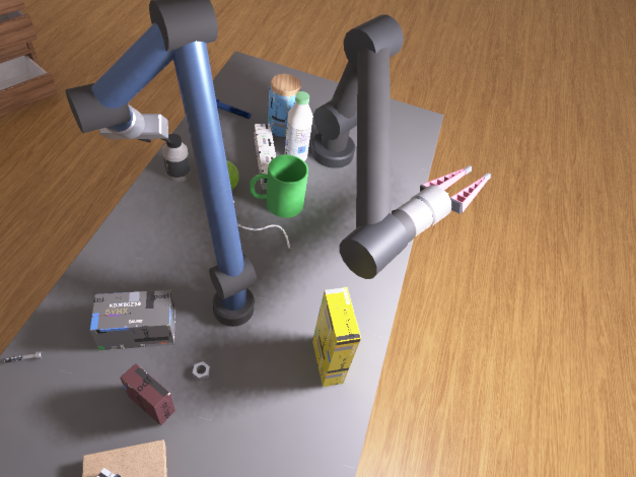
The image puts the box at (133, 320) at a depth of 868 millimetres.
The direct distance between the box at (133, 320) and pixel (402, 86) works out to 2085 millimetres.
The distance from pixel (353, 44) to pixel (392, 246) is 407 millimetres.
